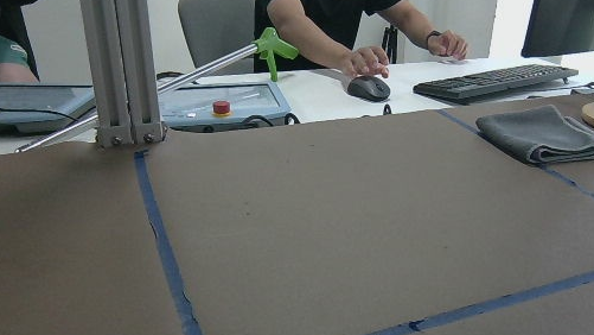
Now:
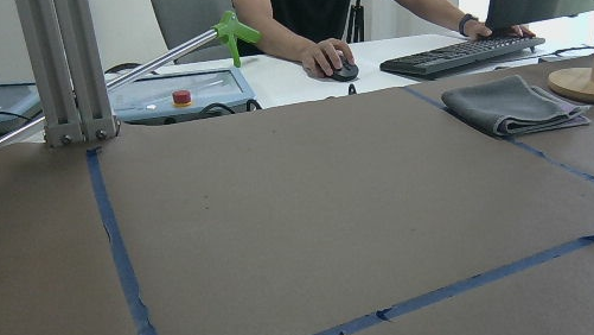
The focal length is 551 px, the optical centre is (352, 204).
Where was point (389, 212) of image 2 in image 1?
[422, 228]
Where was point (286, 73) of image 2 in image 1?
[321, 90]
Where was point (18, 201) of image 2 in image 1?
[70, 195]
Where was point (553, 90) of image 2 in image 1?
[586, 122]
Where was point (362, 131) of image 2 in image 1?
[397, 150]
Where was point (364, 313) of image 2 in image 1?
[397, 322]
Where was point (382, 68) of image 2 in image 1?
[415, 90]
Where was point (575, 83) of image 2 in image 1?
out of view
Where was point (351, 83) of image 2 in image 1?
[386, 104]
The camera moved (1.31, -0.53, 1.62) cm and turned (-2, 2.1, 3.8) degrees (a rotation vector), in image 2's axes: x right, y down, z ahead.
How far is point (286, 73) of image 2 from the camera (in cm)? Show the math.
Same point in image 1: (321, 90)
Lens distortion: small
Corrected for the turn = (321, 90) rotated by (2, -2.1, -3.8) degrees = (292, 72)
Shift in x = 292 − 286 = 6 px, too small to triangulate
Estimated depth ≈ 121.7 cm
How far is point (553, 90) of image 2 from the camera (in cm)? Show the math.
Same point in image 1: (586, 122)
Lens distortion: small
Corrected for the turn = (586, 122) rotated by (2, -2.1, -3.8) degrees = (557, 89)
Shift in x = 557 − 553 = 4 px, too small to triangulate
Estimated depth ≈ 74.4 cm
